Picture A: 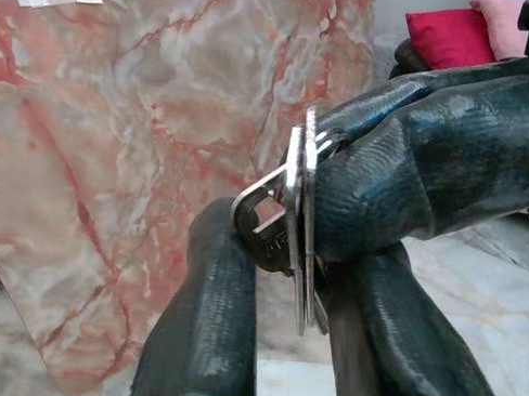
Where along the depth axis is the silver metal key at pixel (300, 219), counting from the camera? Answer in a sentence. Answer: It's roughly 0.076 m from the lens.
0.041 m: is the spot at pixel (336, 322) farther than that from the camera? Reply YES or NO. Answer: YES.
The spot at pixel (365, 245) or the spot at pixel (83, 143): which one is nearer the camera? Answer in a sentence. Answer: The spot at pixel (365, 245) is closest.
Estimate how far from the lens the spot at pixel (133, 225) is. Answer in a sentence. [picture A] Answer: It's roughly 0.715 m from the lens.
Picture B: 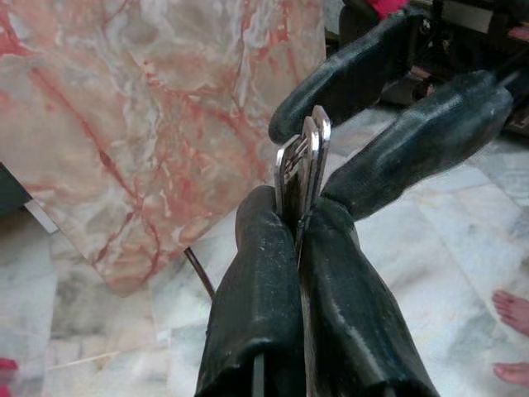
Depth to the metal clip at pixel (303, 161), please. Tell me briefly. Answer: About 0.081 m.
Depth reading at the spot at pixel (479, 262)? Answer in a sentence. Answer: I'd say 0.968 m.
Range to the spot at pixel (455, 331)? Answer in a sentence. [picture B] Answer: Its depth is about 0.837 m.
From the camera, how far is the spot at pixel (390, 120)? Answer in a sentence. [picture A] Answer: The camera is 0.080 m from the spot at pixel (390, 120).
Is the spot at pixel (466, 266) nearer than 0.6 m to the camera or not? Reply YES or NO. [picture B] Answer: NO.
